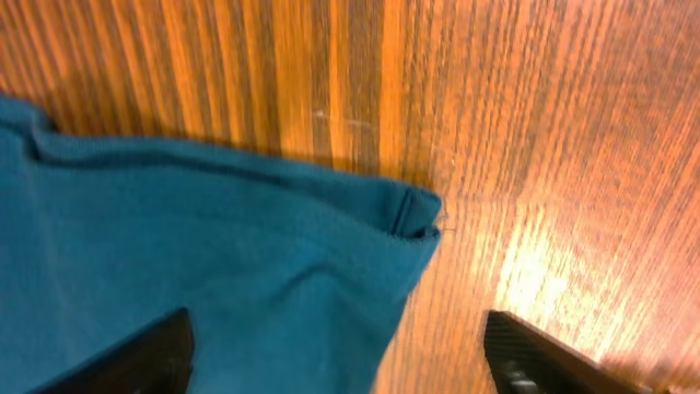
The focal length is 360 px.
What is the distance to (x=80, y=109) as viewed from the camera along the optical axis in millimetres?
122

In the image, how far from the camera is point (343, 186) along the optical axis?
12.1 centimetres

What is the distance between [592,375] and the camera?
61 mm

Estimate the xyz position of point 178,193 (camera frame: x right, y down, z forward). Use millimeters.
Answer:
(-61, -1, 129)

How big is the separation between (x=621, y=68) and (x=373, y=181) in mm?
77

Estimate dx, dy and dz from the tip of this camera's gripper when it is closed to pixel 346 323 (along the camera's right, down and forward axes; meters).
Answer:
(0.000, 0.018, 0.051)

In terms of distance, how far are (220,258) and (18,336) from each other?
0.127 meters

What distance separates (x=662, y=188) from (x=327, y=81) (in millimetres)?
109

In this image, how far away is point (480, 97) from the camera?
105 millimetres

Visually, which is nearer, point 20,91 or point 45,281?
point 20,91

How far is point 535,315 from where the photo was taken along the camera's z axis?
0.135m

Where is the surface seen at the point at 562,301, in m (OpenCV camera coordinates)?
(0.080, 0.039, 0.131)

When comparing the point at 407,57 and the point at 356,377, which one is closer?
the point at 407,57

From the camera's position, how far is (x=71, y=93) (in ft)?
0.393

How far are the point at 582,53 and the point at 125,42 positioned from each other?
5.35 inches

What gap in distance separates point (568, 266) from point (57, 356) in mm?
238

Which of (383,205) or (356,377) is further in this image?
(356,377)

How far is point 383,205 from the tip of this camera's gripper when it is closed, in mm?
44

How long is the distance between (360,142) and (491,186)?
0.045 m

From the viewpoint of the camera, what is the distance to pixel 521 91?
103 millimetres

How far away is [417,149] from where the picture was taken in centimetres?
11.4

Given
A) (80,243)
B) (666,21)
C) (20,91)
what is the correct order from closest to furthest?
(666,21) < (20,91) < (80,243)

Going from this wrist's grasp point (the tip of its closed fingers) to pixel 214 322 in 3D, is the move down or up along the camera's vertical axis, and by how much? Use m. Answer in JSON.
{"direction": "down", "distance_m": 0.021}

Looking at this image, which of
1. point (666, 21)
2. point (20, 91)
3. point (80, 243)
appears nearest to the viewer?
point (666, 21)

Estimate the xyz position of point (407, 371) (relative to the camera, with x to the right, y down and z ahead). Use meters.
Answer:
(0.027, 0.077, 0.155)

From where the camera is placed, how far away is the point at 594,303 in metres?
0.129

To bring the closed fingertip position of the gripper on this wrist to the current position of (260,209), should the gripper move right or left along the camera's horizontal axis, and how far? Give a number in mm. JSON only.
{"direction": "left", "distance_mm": 31}
